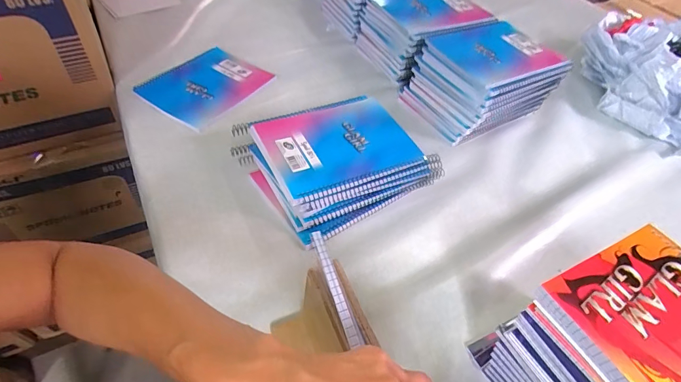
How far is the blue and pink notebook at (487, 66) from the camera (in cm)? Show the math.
Edges: (422, 56), (570, 65)
True span ≈ 25.4 cm
Span in pixels = sqrt((570 - 422)^2 + (65 - 56)^2) = 148 px
Focal length ≈ 380 px
Distance = focal length * true span / span in pixels = 380 * 25.4 / 148 = 65.2 cm
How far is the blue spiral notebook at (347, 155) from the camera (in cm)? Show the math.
Edges: (268, 165), (404, 130)
True span ≈ 19.5 cm
Span in pixels = sqrt((404 - 268)^2 + (165 - 130)^2) = 140 px
Distance = focal length * true span / span in pixels = 380 * 19.5 / 140 = 52.9 cm
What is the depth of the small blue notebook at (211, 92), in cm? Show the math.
Edges: (132, 90), (274, 75)
True span ≈ 24.9 cm
Span in pixels = sqrt((274 - 132)^2 + (90 - 75)^2) = 143 px
Distance = focal length * true span / span in pixels = 380 * 24.9 / 143 = 66.2 cm
